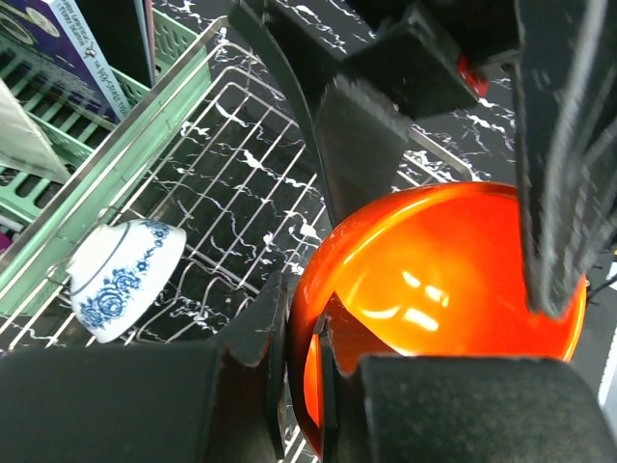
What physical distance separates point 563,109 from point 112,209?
1.388ft

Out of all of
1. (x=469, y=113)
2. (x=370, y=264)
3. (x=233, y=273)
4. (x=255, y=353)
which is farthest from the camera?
(x=469, y=113)

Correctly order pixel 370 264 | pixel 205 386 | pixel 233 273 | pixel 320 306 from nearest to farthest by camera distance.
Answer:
pixel 205 386 → pixel 320 306 → pixel 370 264 → pixel 233 273

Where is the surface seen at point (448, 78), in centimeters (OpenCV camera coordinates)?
(5.6, -6.3, 14.9)

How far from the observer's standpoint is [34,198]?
405 mm

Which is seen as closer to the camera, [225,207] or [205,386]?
[205,386]

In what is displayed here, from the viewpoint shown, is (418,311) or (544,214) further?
(418,311)

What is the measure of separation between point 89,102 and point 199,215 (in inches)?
6.20

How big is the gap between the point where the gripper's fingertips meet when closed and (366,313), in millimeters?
34

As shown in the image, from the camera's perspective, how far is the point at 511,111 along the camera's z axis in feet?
1.772

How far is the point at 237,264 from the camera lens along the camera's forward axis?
0.427 m

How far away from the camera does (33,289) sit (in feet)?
1.141

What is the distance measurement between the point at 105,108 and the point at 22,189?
142 millimetres

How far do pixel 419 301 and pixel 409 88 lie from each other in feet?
0.313

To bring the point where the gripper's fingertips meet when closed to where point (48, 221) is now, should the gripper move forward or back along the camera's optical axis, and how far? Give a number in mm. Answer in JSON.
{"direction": "forward", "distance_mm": 166}

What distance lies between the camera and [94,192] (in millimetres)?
355

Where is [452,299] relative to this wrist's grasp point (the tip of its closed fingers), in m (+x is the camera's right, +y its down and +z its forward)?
(0.067, 0.010, 0.021)

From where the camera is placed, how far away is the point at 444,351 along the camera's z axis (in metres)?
0.170

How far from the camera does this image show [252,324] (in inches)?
3.63

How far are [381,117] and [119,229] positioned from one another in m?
0.242

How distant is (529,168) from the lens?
87mm

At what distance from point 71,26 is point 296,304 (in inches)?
11.42

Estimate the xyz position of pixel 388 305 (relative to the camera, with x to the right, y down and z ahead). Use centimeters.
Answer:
(3.5, 3.1, 16.7)

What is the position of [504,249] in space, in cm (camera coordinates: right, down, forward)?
(7.8, 0.6, 14.9)

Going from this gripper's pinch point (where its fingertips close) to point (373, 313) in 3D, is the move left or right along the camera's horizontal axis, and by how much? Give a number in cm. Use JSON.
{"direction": "right", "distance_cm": 3.0}

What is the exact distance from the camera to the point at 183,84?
0.386 metres
